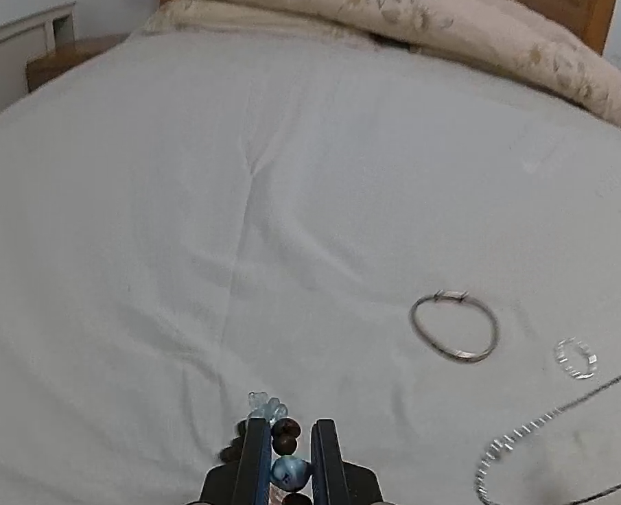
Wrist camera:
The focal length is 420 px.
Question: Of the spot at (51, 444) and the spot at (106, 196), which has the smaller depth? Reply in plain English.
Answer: The spot at (51, 444) sits closer.

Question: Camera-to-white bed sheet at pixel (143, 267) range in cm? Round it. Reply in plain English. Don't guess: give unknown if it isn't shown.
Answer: Close to 32 cm.

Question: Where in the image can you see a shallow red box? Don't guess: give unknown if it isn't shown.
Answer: unknown

